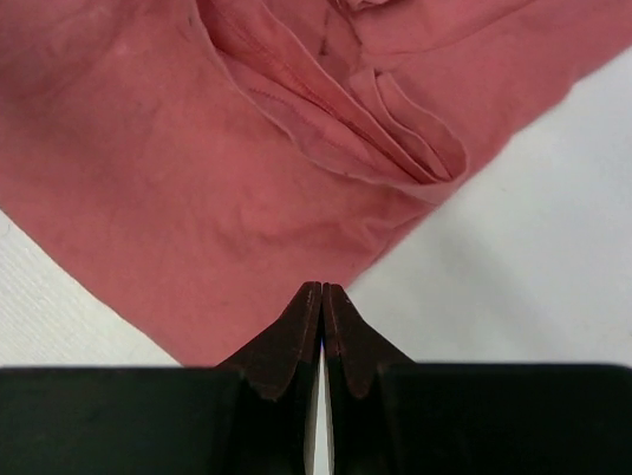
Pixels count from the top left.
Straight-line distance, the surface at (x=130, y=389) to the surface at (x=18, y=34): 26.7 centimeters.
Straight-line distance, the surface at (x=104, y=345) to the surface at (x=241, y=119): 15.4 centimeters.
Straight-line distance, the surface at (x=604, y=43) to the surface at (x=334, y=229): 17.3 centimeters.
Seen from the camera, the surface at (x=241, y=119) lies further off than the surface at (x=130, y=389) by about 21.2 centimeters.
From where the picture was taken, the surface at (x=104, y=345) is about 27.4 centimeters away.
